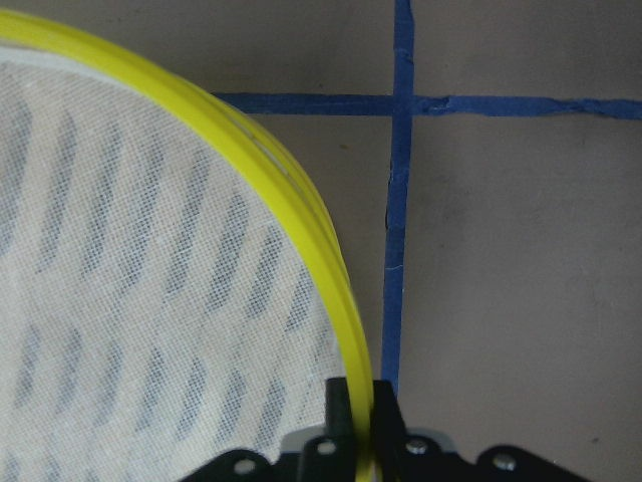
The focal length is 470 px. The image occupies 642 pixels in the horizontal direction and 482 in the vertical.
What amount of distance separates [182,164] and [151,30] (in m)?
0.12

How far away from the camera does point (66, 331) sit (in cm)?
16.1

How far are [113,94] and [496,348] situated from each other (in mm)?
224

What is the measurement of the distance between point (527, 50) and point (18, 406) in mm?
267

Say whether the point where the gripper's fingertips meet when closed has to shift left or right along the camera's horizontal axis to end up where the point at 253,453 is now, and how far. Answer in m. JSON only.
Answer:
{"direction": "left", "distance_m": 0.028}

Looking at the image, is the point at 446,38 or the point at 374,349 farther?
the point at 374,349

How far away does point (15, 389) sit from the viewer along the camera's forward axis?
0.538ft

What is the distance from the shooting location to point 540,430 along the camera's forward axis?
10.55 inches

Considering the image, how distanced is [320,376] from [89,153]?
10.2cm

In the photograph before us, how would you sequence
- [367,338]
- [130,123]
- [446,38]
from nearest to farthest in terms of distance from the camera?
[130,123] → [446,38] → [367,338]

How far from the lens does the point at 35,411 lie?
0.544 ft

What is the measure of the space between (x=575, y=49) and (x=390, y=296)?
0.15 meters

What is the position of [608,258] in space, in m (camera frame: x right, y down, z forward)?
(0.153, 0.009, 0.250)

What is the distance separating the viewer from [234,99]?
9.09 inches

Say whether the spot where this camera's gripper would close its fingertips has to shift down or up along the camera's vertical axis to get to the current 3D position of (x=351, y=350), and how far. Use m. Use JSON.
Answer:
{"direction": "up", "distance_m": 0.029}

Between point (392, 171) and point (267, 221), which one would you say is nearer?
point (267, 221)

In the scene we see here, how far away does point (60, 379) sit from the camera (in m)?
0.17

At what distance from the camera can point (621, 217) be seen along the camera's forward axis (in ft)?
0.81

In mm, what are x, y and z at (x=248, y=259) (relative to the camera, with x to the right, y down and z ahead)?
(-25, 6, 153)

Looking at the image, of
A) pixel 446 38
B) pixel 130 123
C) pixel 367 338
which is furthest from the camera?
pixel 367 338

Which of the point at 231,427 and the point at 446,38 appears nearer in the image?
the point at 231,427

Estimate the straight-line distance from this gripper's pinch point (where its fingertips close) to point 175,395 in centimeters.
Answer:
6.4

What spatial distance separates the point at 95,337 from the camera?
16.1 centimetres

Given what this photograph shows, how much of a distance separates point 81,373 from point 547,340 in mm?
229

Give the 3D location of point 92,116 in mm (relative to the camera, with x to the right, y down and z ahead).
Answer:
(-69, -37, 140)

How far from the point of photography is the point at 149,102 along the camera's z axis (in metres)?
0.14

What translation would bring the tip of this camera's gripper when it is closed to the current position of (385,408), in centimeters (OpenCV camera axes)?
(0.7, -0.9, -2.4)
